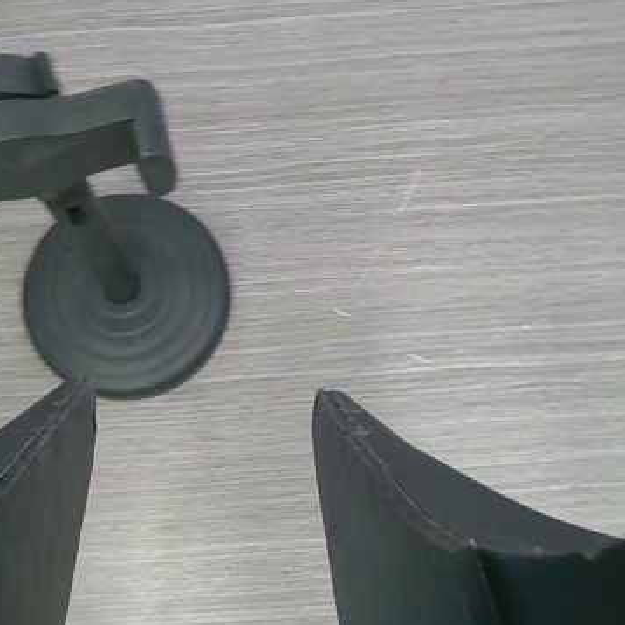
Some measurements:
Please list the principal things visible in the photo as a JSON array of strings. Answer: ["dark grey stand", "two dark gripper fingers", "light grey streaked surface"]
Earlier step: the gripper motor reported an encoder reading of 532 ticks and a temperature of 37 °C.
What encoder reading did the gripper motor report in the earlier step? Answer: 532 ticks
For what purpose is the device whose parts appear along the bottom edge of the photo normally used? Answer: Grasping and holding objects
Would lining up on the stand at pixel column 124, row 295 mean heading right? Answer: No
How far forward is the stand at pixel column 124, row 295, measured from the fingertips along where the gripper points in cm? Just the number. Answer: 15.1
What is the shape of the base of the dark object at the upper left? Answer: The base is a flat, circular disc.
